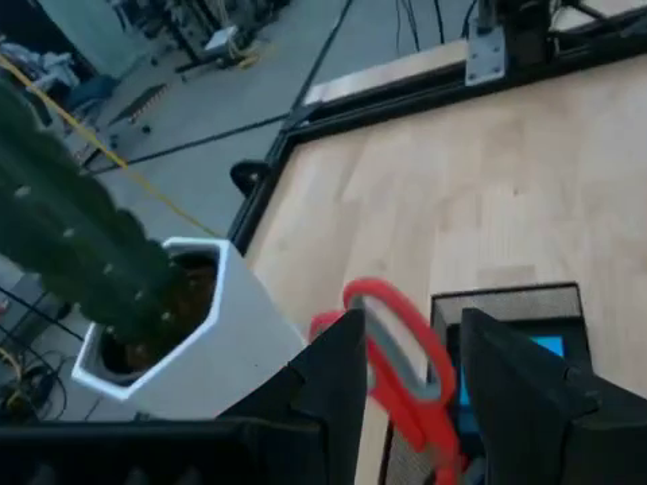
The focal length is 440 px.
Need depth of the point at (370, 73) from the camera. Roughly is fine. 29 inches
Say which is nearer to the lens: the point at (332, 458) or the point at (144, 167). the point at (332, 458)
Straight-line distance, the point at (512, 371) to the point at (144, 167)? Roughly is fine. 144 inches
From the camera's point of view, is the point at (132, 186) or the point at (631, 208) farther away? the point at (132, 186)
